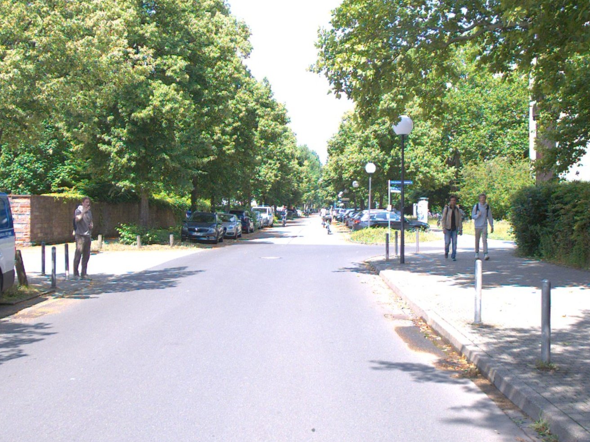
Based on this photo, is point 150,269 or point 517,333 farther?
point 150,269

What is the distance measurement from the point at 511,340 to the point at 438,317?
79.3 inches

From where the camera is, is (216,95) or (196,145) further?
(196,145)

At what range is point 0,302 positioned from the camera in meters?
12.0

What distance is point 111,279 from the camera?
1703 cm

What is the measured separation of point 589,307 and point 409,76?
777 cm

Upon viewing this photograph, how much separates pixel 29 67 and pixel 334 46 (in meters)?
6.97

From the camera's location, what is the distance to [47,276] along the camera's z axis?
58.3 feet

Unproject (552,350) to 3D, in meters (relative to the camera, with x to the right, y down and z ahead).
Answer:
(2.37, 1.14, 6.73)

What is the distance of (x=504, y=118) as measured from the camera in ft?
232

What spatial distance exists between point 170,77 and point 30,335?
20.8m

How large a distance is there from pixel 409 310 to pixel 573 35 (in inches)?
239

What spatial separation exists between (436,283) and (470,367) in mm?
7094

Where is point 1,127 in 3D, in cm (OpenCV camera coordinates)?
(-476, -145, 1161)

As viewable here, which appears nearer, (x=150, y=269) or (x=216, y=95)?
(x=150, y=269)

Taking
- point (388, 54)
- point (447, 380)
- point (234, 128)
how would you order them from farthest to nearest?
point (234, 128), point (388, 54), point (447, 380)

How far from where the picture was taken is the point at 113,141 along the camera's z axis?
2905 cm

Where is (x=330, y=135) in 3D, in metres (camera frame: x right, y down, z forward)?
(2.49, -5.77, 51.25)

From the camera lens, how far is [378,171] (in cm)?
4963

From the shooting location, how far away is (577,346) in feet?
25.4

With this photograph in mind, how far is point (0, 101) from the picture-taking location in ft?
37.6

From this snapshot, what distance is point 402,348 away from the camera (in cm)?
847

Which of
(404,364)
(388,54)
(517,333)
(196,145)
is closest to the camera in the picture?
(404,364)
